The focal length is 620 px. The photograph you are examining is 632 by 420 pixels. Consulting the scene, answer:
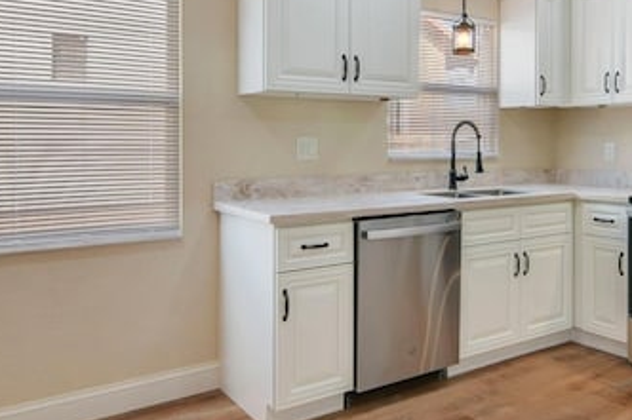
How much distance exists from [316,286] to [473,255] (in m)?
0.97

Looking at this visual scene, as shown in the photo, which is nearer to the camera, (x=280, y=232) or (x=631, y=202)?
(x=280, y=232)

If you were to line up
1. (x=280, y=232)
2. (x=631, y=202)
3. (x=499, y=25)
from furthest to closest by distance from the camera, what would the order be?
(x=499, y=25) → (x=631, y=202) → (x=280, y=232)

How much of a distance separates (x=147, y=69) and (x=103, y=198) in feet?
2.12

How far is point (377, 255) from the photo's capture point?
300 cm

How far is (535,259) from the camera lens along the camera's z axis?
142 inches

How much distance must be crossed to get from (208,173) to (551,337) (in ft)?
7.50

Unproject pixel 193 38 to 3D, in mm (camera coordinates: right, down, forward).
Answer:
(-611, -867, 3126)

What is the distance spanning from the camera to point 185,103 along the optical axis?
314cm

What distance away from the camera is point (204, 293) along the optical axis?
131 inches

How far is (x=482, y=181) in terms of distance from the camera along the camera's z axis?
4193 millimetres

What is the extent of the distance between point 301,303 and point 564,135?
2.75 metres

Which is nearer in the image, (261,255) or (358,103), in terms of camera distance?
(261,255)

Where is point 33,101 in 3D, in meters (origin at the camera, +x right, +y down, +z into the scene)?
(-1.22, -0.49, 2.83)

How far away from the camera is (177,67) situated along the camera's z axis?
3.12 meters

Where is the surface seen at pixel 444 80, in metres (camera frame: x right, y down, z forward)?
(0.86, -0.87, 4.03)

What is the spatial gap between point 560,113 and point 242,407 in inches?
123

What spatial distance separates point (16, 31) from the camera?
276cm

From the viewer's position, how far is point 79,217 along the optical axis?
2985 mm

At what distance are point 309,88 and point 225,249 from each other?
0.92 meters

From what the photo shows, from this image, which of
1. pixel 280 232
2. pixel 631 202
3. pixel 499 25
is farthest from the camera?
pixel 499 25

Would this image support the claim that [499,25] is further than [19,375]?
Yes

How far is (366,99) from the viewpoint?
361cm
